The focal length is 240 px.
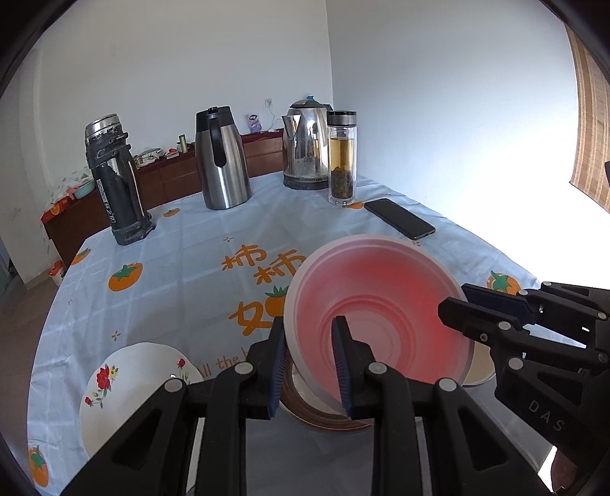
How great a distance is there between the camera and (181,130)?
1.895m

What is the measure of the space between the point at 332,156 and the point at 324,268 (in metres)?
0.410

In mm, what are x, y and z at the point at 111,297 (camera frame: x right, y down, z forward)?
(-369, 65, 322)

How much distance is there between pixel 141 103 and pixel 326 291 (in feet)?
8.985

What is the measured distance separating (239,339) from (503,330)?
0.260 m

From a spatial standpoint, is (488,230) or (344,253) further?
(488,230)

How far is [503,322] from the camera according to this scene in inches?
3.28

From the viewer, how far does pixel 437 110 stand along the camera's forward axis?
1.266 meters

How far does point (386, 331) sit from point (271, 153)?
2283 millimetres

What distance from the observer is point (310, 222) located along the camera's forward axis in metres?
0.471

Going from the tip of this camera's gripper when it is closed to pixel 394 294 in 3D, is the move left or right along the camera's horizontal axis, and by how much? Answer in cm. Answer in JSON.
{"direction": "right", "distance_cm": 6.4}

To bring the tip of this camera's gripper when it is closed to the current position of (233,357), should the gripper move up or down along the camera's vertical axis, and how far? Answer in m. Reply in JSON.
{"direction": "down", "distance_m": 0.073}

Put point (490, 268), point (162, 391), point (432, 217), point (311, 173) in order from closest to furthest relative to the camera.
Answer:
point (162, 391)
point (490, 268)
point (432, 217)
point (311, 173)

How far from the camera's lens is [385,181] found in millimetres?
2149

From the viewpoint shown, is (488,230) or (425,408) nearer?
(425,408)

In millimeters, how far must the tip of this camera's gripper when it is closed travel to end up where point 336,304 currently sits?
41

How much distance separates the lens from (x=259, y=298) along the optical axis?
1.030 ft

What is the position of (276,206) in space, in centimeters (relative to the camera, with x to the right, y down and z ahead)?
(-7.3, -13.2, 54.4)

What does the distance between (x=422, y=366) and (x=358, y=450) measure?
4.18 inches

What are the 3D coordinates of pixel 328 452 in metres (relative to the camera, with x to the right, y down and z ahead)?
(0.019, 0.168, 0.158)

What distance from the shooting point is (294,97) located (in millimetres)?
2183

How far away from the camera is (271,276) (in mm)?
346

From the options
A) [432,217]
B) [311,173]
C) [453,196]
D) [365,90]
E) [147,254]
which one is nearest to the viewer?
[147,254]

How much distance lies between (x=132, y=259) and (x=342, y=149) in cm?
52.5

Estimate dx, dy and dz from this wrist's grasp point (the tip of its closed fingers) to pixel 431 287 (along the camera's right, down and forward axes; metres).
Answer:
(0.087, -0.018, 0.017)

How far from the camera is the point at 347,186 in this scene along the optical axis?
51.6cm

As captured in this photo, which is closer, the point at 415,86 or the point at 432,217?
the point at 432,217
